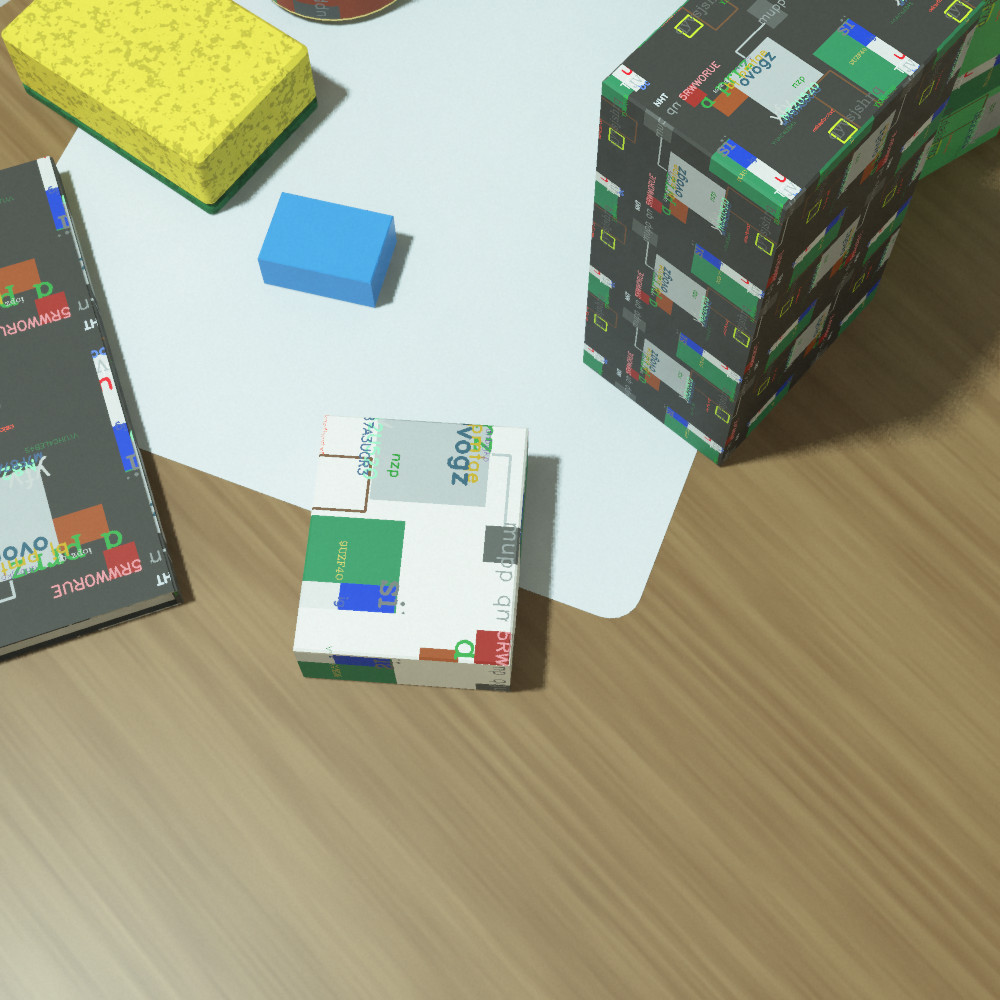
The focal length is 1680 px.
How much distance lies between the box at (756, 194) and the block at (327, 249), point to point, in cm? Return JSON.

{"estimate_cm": 21.5}

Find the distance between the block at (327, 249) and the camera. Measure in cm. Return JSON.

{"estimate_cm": 62.7}

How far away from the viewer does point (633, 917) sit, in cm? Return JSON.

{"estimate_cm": 54.8}

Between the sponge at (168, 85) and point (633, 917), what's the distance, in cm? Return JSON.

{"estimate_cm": 34.9}

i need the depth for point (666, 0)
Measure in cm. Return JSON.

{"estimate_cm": 69.5}

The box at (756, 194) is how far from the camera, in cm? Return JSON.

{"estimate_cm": 46.0}

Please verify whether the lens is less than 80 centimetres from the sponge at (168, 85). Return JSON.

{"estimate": true}

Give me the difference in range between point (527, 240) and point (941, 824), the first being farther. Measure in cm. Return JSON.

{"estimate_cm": 9.1}

